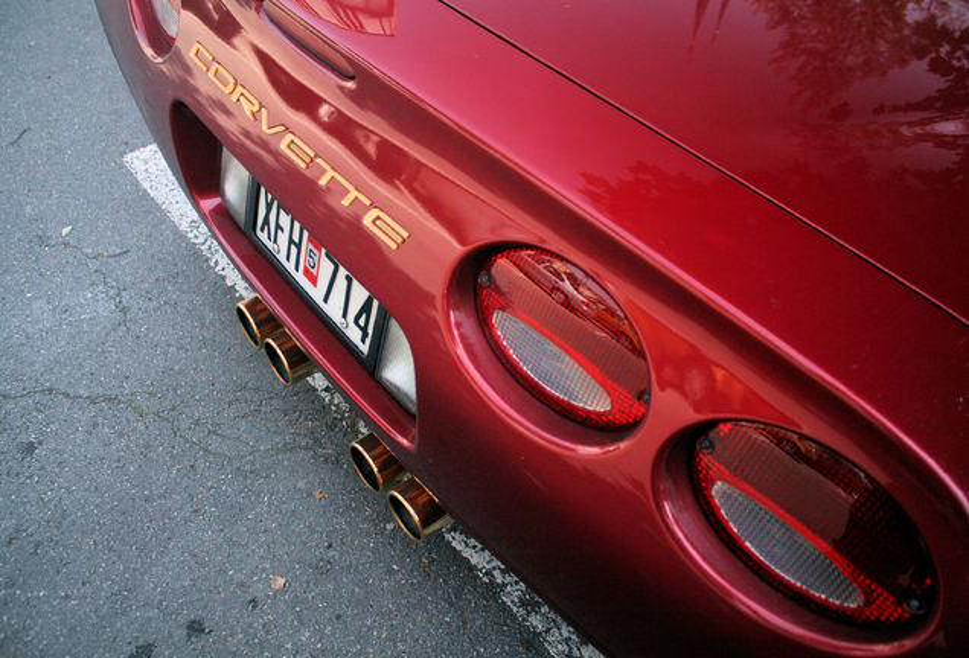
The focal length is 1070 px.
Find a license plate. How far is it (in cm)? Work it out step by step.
Position in the image: (316, 273)
Opposite edges: (250, 192), (375, 343)
Span in pixels = √((375 - 250)² + (343 - 192)²) = 196 px
Physical span ≈ 22.5 cm
Depth = focal length × physical span / span in pixels = 1070 × 22.5 / 196 = 122.8 cm
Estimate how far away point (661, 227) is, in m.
0.928
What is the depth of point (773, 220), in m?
0.932
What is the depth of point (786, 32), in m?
1.046
